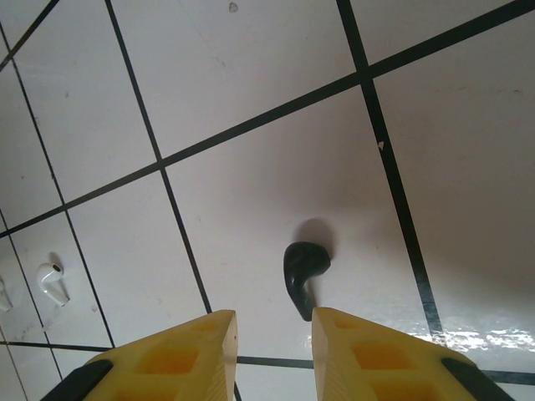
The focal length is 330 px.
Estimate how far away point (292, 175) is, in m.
0.121
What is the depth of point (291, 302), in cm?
13.4
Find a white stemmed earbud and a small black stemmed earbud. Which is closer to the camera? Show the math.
White stemmed earbud: pixel (53, 280), depth ≈ 22.9 cm
Small black stemmed earbud: pixel (302, 266), depth ≈ 11.6 cm
Compare the depths: 11.6 < 22.9
Closer: small black stemmed earbud
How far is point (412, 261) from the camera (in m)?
0.105
